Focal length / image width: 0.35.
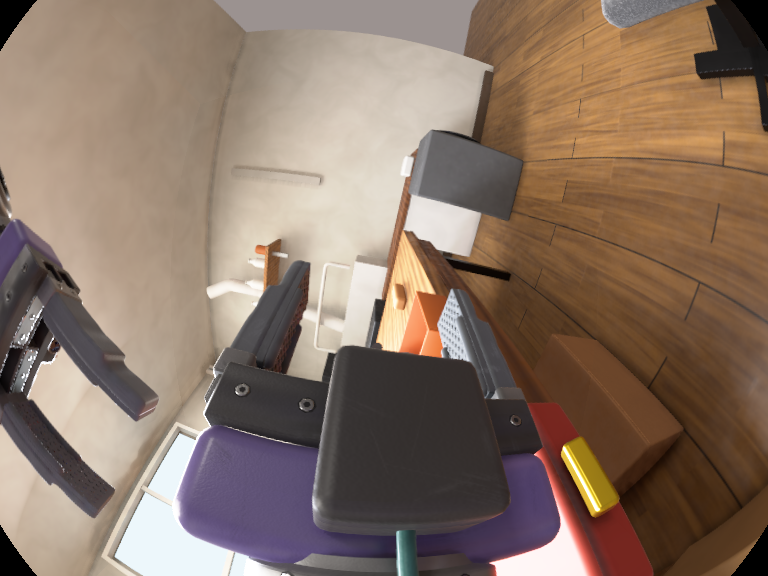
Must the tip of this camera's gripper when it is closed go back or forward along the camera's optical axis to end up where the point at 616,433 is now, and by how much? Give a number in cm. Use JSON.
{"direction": "forward", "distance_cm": 28.4}

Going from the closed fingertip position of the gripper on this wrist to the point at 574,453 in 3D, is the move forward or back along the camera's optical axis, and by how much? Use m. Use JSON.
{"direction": "back", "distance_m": 0.035}

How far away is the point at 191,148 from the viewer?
2062 mm

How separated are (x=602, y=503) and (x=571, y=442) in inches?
2.04

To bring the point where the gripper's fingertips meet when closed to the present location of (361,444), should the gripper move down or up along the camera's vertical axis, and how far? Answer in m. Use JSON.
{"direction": "down", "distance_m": 0.020}

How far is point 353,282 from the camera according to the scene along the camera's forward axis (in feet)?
9.06

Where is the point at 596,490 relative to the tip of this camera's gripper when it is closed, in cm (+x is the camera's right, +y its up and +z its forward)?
(12.8, -11.5, -6.6)

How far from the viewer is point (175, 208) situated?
2.12m

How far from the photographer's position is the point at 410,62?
7.336 feet

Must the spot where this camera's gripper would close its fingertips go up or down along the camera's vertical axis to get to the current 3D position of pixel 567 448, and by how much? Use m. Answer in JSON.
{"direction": "down", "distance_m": 0.102}

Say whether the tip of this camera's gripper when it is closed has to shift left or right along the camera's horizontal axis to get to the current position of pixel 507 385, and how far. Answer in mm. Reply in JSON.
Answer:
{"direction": "right", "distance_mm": 52}

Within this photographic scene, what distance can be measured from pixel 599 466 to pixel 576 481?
0.02 metres

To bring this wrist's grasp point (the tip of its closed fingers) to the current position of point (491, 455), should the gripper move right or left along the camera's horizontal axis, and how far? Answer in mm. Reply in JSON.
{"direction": "right", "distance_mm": 22}

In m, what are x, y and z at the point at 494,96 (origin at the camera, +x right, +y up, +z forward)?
(1.166, 2.020, 2.208)

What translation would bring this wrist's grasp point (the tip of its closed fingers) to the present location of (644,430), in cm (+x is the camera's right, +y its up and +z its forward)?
(63.7, -34.2, 21.7)

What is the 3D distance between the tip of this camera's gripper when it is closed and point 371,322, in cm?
226.7

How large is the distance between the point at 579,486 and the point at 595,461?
0.02m

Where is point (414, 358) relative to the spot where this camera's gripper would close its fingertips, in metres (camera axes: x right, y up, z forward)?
(0.010, -0.010, -0.103)

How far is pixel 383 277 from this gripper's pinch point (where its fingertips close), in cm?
259.2

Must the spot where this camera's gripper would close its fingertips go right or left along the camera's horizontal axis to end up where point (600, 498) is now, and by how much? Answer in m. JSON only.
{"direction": "right", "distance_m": 0.128}
